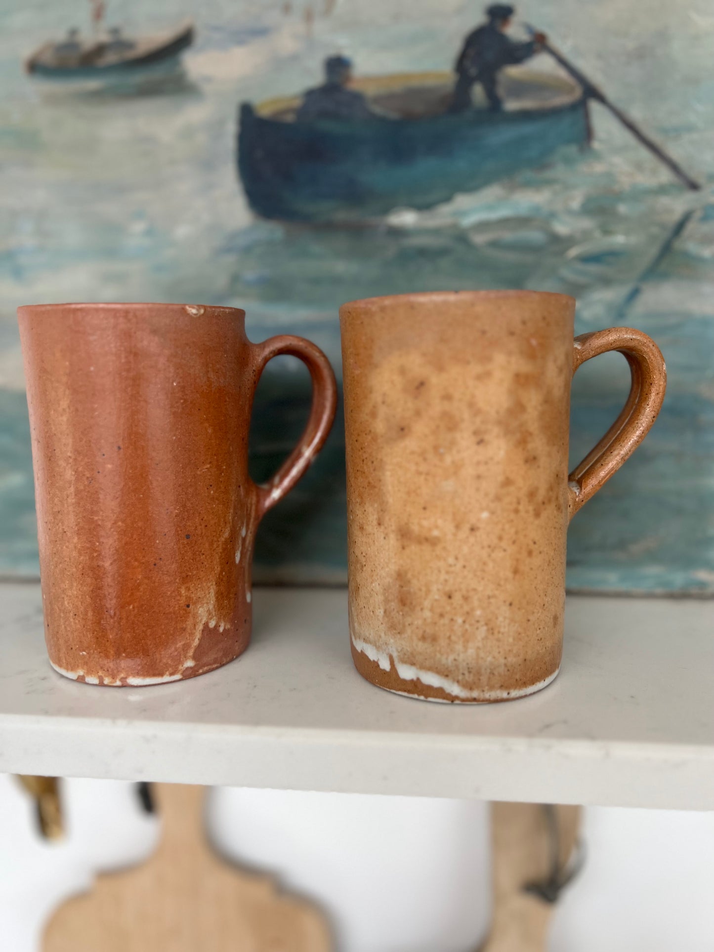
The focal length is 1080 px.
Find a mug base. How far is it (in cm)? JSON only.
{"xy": [434, 687], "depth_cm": 36.3}
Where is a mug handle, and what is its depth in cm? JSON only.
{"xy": [628, 415], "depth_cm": 38.9}
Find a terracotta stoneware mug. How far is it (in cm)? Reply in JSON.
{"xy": [471, 482], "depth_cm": 35.0}
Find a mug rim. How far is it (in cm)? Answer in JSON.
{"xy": [450, 296], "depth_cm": 34.2}
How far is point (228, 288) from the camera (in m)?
0.465
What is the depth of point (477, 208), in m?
0.445
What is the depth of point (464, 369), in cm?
34.5
